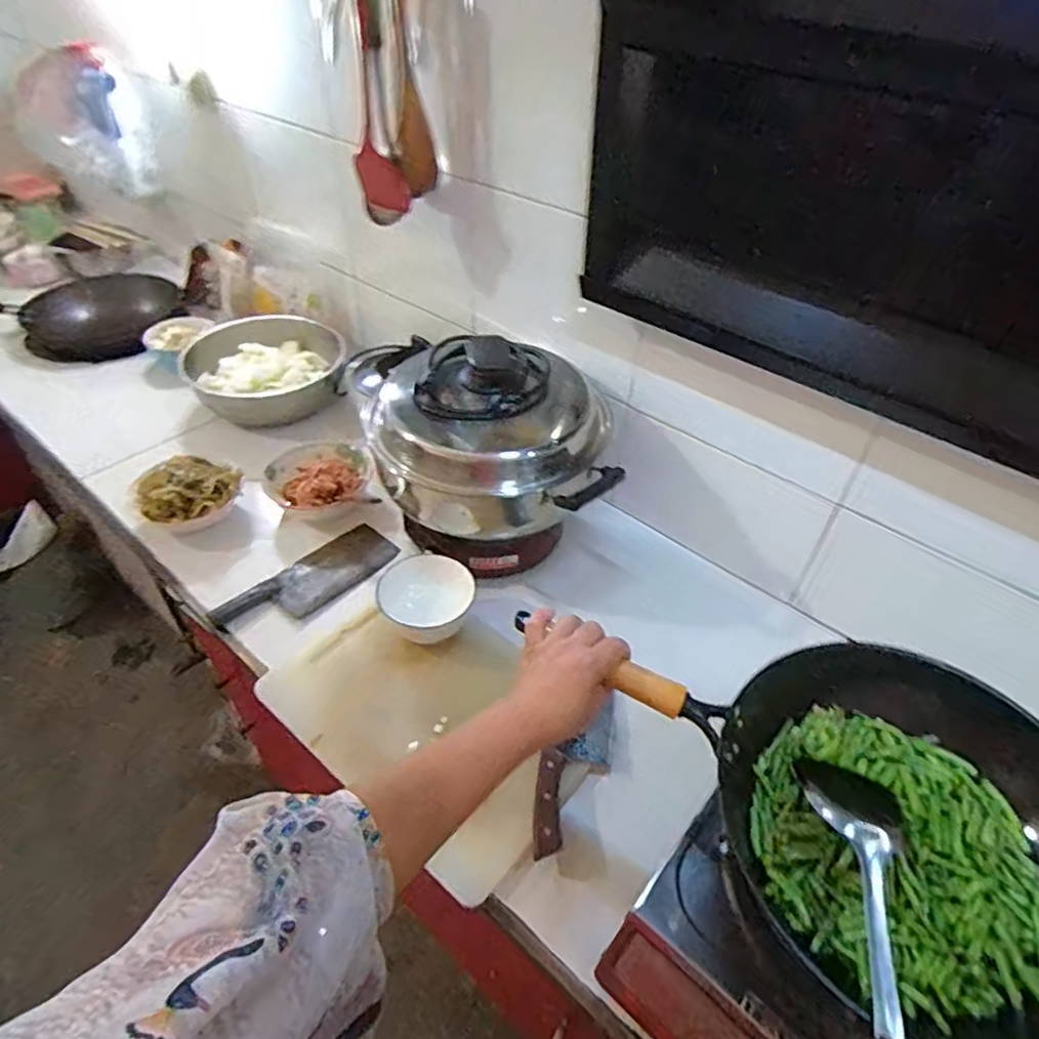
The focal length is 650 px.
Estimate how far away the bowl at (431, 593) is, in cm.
91.7
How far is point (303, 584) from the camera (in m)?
0.994
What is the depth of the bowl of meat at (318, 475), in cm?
112.0
